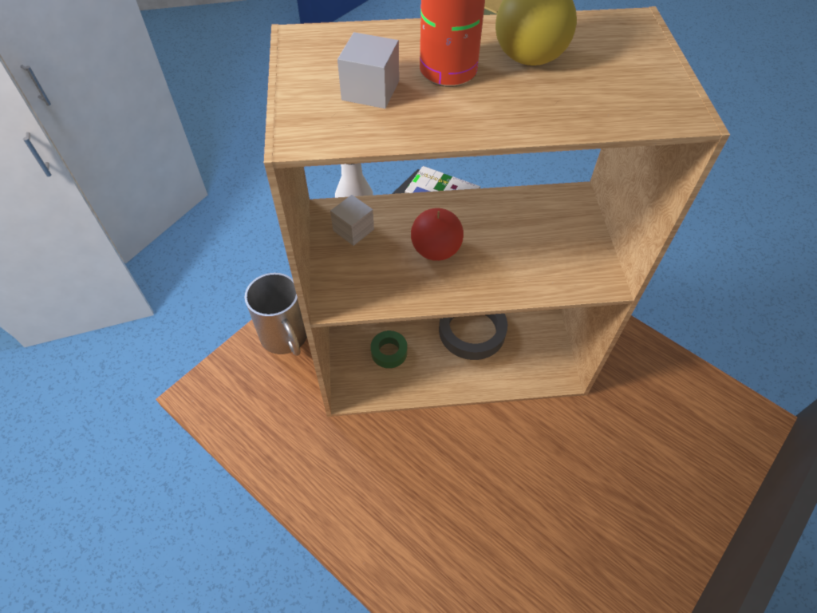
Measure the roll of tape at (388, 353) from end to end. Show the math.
Actual span ≈ 6.1 cm
Edges: (388, 330), (388, 368)
Apparent span = 368 - 330 = 38 px
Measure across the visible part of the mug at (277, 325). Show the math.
Actual span ≈ 12.8 cm
Edges: (265, 274), (284, 354)
Apparent span = sqrt((284 - 265)^2 + (354 - 274)^2) = 82 px
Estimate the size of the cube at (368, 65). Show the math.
Actual span ≈ 5.7 cm
Edges: (361, 104), (374, 36)
Apparent span = sqrt((374 - 361)^2 + (104 - 36)^2) = 69 px
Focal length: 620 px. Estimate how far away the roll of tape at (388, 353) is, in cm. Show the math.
Depth = focal length * actual span / apparent span = 620 * 6.1 / 38 = 99.5 cm
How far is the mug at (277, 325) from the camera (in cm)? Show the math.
Depth = focal length * actual span / apparent span = 620 * 12.8 / 82 = 96.8 cm
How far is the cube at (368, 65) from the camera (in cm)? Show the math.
Depth = focal length * actual span / apparent span = 620 * 5.7 / 69 = 51.2 cm
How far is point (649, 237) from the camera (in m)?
0.670
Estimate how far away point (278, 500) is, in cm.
83.7
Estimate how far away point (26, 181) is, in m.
1.438
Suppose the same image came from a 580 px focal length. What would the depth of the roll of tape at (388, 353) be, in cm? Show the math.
Depth = focal length * actual span / apparent span = 580 * 6.1 / 38 = 93.1 cm
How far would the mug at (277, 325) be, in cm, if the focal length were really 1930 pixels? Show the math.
Depth = focal length * actual span / apparent span = 1930 * 12.8 / 82 = 301.3 cm
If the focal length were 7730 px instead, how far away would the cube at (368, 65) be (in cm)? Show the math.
Depth = focal length * actual span / apparent span = 7730 * 5.7 / 69 = 638.6 cm
